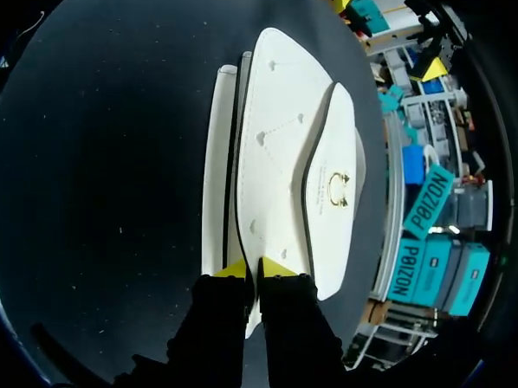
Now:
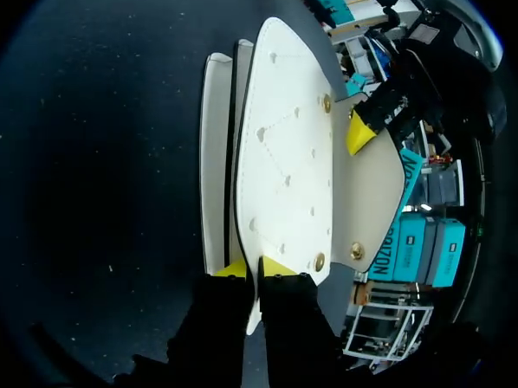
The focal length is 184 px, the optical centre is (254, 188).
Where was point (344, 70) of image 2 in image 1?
[381, 81]
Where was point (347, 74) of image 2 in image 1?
[385, 86]
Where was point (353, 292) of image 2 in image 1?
[369, 310]
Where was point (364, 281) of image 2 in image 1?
[382, 300]
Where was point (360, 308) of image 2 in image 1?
[375, 329]
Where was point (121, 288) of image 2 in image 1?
[127, 250]
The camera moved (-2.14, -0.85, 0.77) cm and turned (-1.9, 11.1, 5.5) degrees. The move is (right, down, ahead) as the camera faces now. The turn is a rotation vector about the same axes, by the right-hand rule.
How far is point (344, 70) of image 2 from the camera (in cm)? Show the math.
Match in image 1: (381, 81)
Lens distortion: too large to triangulate
Depth: about 199.0 cm
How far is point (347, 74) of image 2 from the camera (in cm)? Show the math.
Match in image 1: (385, 86)
Lens distortion: too large to triangulate
Depth: about 202.4 cm
